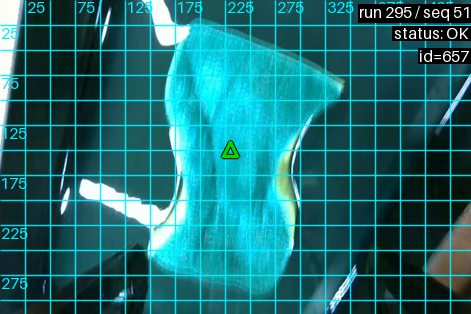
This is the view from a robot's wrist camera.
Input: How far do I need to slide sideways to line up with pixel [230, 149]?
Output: About 10 mm left.
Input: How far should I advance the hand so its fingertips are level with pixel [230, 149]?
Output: Approx. 39 mm.
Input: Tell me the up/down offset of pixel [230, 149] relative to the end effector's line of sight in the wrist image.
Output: Approximately 22 mm up.
